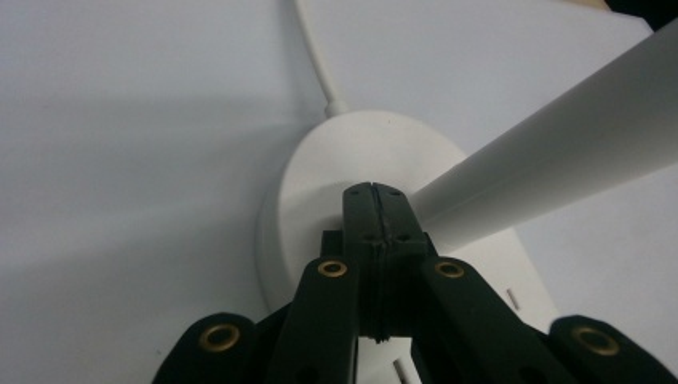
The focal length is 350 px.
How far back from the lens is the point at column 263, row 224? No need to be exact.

11 cm from the camera.

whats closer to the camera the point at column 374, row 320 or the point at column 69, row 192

The nearer one is the point at column 374, row 320.

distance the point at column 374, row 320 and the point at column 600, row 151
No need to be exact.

About 6 cm apart.

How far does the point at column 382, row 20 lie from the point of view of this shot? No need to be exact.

22 cm or so.

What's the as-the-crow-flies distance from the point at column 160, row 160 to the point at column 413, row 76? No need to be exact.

The distance is about 15 cm.

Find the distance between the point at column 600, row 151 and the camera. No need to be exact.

Its depth is about 6 cm.

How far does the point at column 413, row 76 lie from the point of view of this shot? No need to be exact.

The point at column 413, row 76 sits about 21 cm away.

